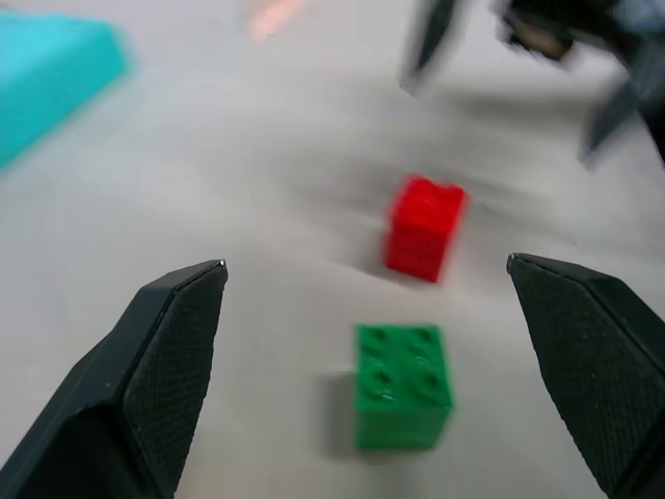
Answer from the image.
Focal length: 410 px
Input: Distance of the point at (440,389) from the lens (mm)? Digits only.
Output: 123
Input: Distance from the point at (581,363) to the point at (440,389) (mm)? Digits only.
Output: 55
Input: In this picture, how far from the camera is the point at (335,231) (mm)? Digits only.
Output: 217
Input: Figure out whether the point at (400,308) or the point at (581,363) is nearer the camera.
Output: point at (581,363)
